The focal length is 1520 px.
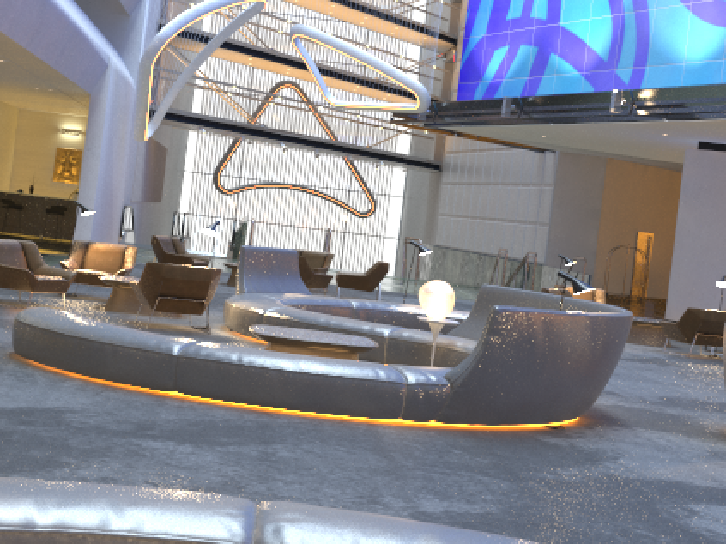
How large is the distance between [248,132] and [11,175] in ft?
28.7

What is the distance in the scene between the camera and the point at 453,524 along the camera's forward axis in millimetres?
8067

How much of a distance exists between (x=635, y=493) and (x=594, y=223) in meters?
38.2

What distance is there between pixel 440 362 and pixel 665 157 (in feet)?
84.1

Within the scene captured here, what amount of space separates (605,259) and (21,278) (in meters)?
32.5

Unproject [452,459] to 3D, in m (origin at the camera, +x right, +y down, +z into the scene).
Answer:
(0.59, 1.25, 10.30)

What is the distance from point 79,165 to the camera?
143 feet

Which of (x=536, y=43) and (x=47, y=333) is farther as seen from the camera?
(x=536, y=43)

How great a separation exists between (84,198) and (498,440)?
22.1m

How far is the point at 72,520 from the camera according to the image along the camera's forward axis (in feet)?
17.5

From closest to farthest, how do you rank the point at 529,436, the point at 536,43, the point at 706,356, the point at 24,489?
the point at 24,489 < the point at 529,436 < the point at 706,356 < the point at 536,43

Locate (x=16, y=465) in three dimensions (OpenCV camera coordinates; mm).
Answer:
(-1857, 1037, 8132)

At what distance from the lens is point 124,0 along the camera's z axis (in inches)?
1444

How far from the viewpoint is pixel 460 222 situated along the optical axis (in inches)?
2267

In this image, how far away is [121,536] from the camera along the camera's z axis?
5347 millimetres

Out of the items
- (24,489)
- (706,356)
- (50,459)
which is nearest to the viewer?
(24,489)

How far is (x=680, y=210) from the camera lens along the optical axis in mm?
34799

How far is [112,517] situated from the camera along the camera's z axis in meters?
5.40

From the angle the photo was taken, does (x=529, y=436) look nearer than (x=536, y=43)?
Yes

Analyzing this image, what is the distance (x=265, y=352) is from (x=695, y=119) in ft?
66.2

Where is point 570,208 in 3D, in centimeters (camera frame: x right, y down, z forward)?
(642, -198, 4740)

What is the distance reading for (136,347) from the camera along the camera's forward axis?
11.7m
